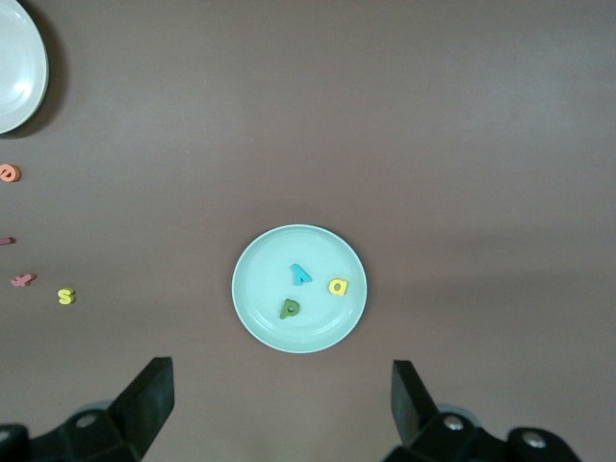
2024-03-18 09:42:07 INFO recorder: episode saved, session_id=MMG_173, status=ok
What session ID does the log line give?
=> The session ID in the log line is MMG_173.
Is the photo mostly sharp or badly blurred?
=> Mostly sharp
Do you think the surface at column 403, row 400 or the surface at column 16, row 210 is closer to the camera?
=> The surface at column 403, row 400
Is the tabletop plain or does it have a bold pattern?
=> Plain, no bold pattern
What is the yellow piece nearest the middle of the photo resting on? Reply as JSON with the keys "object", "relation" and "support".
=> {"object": "yellow letter-shaped piece", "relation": "on", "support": "light turquoise plate"}
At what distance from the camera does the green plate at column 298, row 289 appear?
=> 22.3 inches
